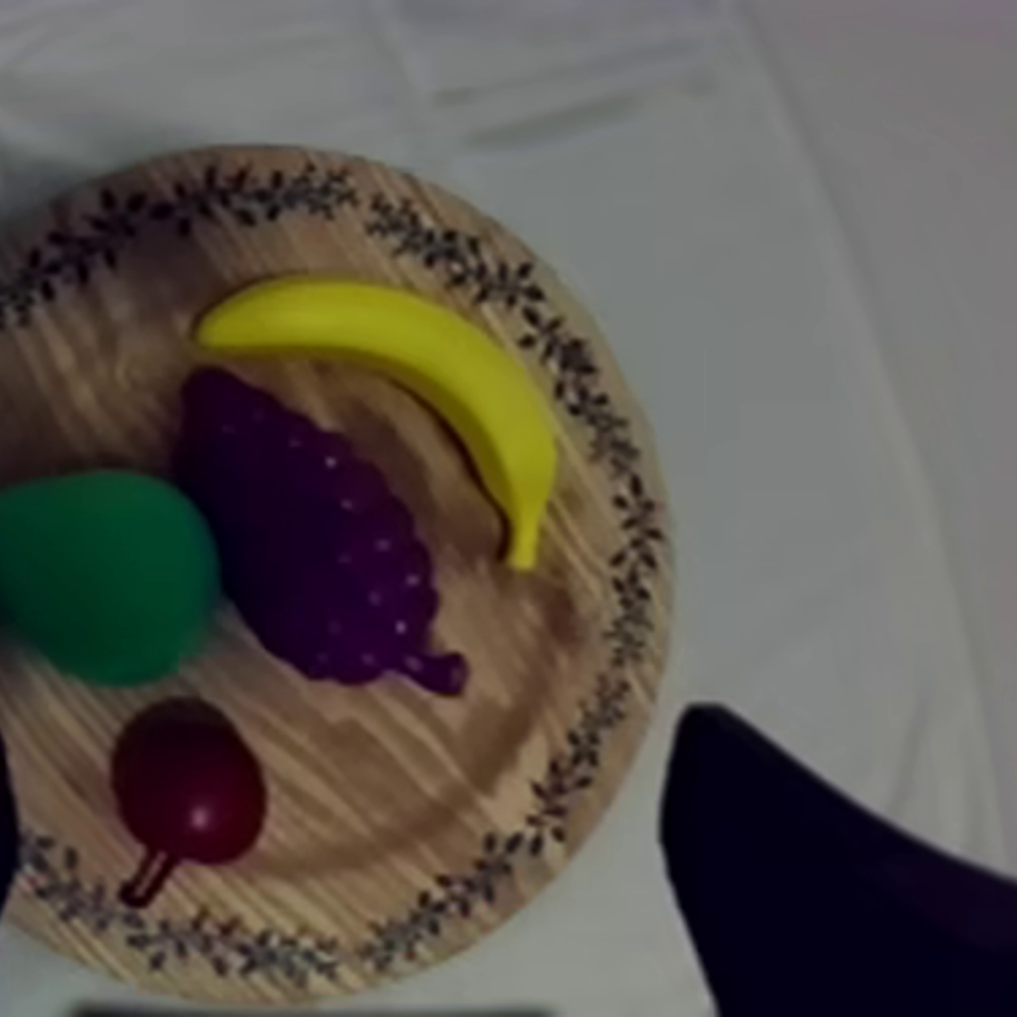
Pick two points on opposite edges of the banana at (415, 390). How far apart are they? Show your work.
Actual size: about 11.3 cm
Edge pixels: (263, 282), (554, 489)
Size in pixels = sqrt((554 - 263)^2 + (489 - 282)^2) = 357 px
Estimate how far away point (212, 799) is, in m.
0.28
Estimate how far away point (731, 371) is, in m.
0.40
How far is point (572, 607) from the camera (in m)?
0.35
